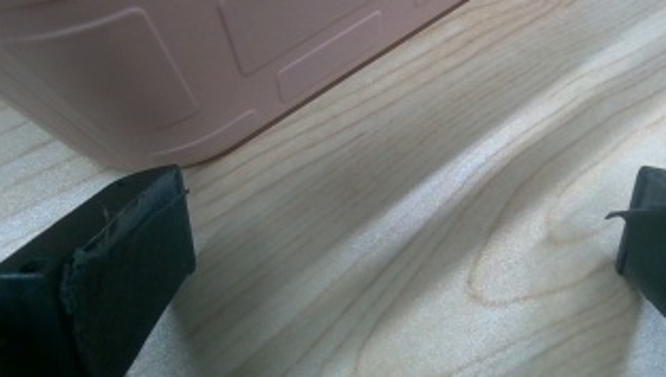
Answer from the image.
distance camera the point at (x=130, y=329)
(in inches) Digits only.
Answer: 2.8
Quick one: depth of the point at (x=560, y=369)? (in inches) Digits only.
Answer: 3.4
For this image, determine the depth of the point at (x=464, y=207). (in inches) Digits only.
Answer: 4.0
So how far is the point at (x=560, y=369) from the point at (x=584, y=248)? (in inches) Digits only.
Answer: 1.0
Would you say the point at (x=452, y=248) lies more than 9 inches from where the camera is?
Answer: no
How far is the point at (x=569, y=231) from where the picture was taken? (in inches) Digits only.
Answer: 3.8
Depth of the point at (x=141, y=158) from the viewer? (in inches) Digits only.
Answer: 3.9
